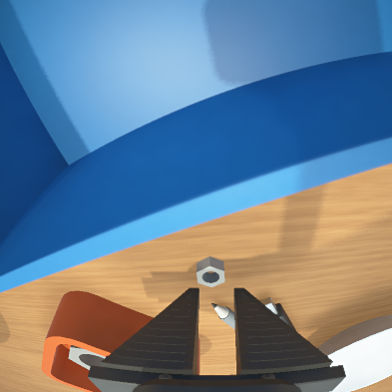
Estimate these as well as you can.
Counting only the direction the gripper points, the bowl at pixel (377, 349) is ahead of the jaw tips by 0.008 metres.
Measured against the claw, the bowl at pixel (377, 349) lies right.
